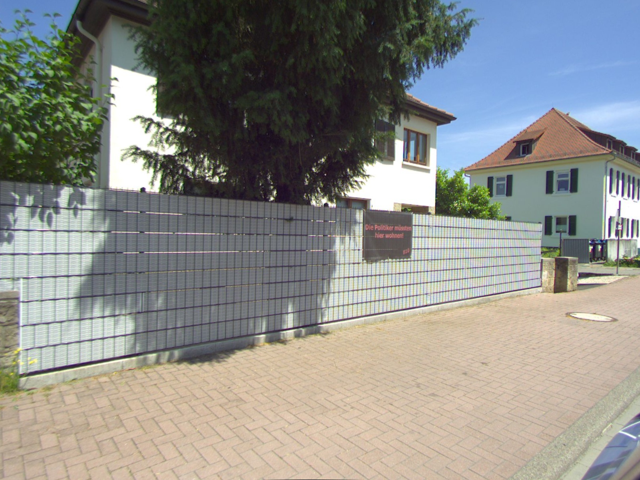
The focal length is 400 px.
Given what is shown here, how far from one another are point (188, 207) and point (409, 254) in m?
3.97

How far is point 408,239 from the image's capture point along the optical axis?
6.79 m

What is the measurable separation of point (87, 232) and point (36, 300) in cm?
71

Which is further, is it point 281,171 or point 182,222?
point 281,171

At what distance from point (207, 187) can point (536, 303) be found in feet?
23.6

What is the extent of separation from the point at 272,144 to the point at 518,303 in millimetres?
6338

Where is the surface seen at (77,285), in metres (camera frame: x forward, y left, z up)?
(3.68, 2.28, -0.40)

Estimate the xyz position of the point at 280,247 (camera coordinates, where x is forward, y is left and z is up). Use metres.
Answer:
(5.16, 0.52, -0.09)

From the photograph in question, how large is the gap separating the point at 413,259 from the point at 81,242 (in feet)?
16.7

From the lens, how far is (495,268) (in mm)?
8912

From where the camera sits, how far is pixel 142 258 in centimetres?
405

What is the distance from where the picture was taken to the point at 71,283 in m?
3.63

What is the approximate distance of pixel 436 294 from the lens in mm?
7455

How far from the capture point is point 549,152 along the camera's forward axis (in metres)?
33.5

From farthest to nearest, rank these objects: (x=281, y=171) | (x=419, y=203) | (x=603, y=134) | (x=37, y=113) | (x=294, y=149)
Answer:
(x=603, y=134)
(x=419, y=203)
(x=294, y=149)
(x=281, y=171)
(x=37, y=113)

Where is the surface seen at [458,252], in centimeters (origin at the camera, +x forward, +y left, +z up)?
(792, -273, -24)

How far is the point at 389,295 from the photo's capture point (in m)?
6.59

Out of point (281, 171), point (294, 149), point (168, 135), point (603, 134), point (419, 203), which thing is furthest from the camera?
point (603, 134)

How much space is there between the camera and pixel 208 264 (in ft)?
14.9

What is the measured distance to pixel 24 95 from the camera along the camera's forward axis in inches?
122

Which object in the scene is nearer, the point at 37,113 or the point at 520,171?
the point at 37,113

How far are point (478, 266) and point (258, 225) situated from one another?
5442 mm

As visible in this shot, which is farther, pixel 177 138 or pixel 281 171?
pixel 281 171
